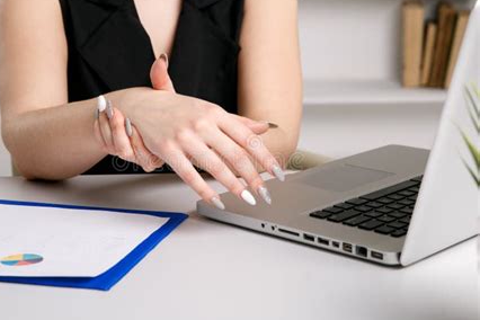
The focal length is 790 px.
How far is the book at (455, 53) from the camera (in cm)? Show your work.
Edge pixels: (464, 10), (446, 88)
Physical size ≈ 28.6 cm
Size in the image = √((464 - 446)² + (88 - 10)²) = 80 px
Depth = focal length × physical size / size in the image = 790 × 28.6 / 80 = 282.4 cm
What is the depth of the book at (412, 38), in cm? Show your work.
Edge pixels: (412, 0), (412, 87)
Physical size ≈ 31.7 cm
Size in the image = 87 - 0 = 87 px
Depth = focal length × physical size / size in the image = 790 × 31.7 / 87 = 287.9 cm
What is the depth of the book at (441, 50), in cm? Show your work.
Edge pixels: (447, 2), (437, 87)
Physical size ≈ 30.8 cm
Size in the image = √((447 - 437)² + (87 - 2)²) = 86 px
Depth = focal length × physical size / size in the image = 790 × 30.8 / 86 = 282.9 cm
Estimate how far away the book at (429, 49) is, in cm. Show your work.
Edge pixels: (431, 20), (423, 87)
Physical size ≈ 24.1 cm
Size in the image = √((431 - 423)² + (87 - 20)²) = 67 px
Depth = focal length × physical size / size in the image = 790 × 24.1 / 67 = 284.2 cm
